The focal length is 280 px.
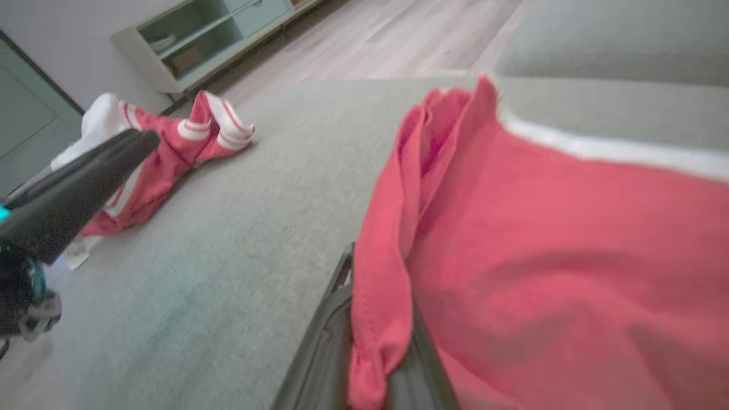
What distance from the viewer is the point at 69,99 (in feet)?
4.856

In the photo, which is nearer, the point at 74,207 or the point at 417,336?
the point at 417,336

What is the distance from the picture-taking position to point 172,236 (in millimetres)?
274

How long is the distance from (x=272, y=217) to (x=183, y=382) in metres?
0.128

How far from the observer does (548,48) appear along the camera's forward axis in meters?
0.357

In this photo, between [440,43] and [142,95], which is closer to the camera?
[440,43]

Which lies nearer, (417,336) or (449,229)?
(417,336)

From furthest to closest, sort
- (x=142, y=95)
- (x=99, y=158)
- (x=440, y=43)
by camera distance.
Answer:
(x=142, y=95) → (x=440, y=43) → (x=99, y=158)

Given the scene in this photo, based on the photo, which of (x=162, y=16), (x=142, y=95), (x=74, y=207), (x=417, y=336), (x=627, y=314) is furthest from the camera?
(x=142, y=95)

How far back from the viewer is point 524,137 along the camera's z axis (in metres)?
0.185

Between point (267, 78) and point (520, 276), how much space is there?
1.968 m

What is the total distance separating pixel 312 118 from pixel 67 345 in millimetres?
334

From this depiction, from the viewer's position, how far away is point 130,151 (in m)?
0.167

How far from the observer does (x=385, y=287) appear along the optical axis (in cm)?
7.5

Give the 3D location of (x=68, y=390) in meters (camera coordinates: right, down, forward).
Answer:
(-0.244, 0.134, 0.217)

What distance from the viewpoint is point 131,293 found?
0.814 feet

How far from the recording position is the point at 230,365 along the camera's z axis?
16.6 centimetres

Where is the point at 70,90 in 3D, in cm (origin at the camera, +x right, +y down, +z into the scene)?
(-163.0, -76.3, 146.7)

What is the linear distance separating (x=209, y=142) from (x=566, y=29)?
0.472 meters

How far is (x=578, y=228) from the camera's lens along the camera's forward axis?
133mm

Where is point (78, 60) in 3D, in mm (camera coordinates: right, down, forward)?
(-1576, -930, 1454)

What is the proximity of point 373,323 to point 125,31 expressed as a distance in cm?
208.7

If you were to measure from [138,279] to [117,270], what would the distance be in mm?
53
